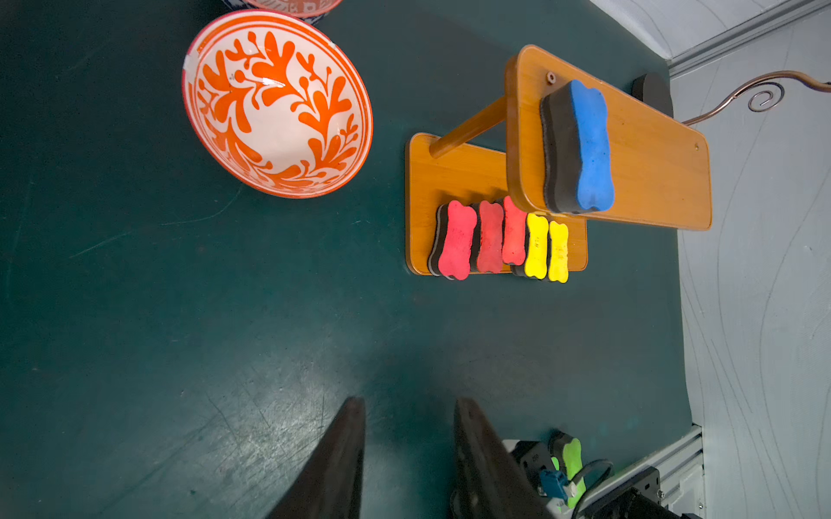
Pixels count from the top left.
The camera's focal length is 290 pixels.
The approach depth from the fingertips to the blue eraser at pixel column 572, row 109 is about 11.8 centimeters.
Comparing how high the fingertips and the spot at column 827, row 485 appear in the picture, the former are higher.
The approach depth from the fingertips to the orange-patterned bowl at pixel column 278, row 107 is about 18.6 centimeters.
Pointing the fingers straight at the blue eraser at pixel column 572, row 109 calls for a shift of 9.2 centimeters to the right and 8.1 centimeters up.
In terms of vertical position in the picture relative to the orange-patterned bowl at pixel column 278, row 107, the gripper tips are further down.
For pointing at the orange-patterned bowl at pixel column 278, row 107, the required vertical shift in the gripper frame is up.
